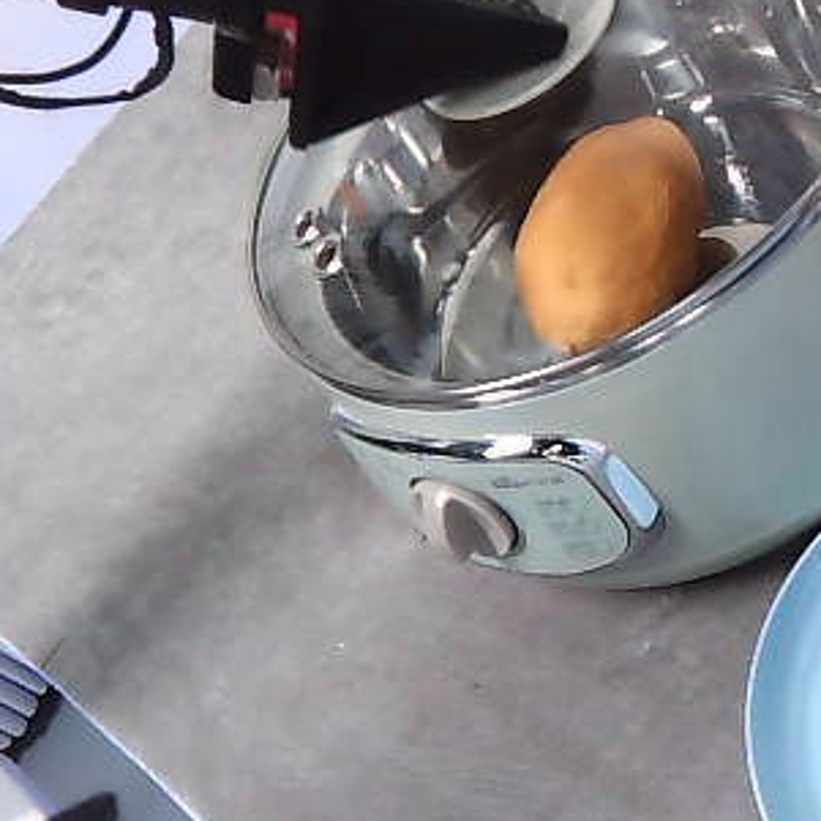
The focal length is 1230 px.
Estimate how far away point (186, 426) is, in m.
0.648
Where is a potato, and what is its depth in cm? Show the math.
Pixel: (612, 233)
Opposite edges: (519, 277), (702, 185)
Size in the image = √((702 - 519)² + (277 - 185)²) = 205 px
Physical size ≈ 7.4 cm
Distance = focal length × physical size / size in the image = 1230 × 7.4 / 205 = 44.4 cm
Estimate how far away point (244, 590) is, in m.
0.568
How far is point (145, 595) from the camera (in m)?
0.598
